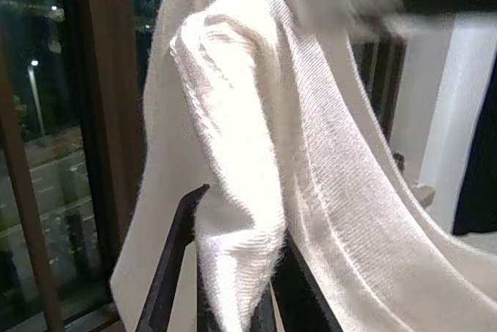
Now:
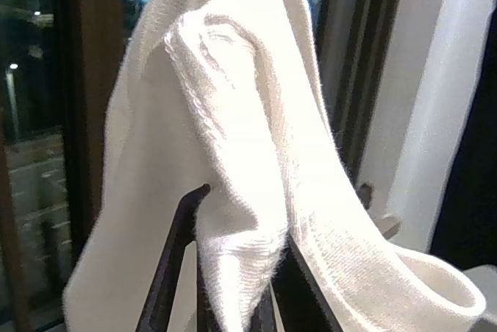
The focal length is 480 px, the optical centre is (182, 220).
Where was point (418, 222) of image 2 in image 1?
[448, 191]
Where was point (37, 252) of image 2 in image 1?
[69, 244]
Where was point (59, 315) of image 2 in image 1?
[92, 306]
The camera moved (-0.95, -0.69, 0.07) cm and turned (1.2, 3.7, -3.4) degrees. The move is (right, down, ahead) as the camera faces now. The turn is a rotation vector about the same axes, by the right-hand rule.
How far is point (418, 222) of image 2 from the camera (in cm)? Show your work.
Match in image 1: (448, 191)
Lens distortion: small
Without the rotation = (448, 191) rotated by (-1.2, -3.7, 3.4) degrees = (410, 216)
Shift in x = 410 − 418 = -8 px, too small to triangulate
Depth ≈ 120.4 cm
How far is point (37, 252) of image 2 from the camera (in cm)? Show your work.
Match in image 1: (69, 244)
Lens distortion: small
Without the rotation = (69, 244) rotated by (-1.2, -3.7, 3.4) degrees = (34, 247)
Shift in y = 247 − 252 = -5 px, too small to triangulate
Depth ≈ 70.3 cm
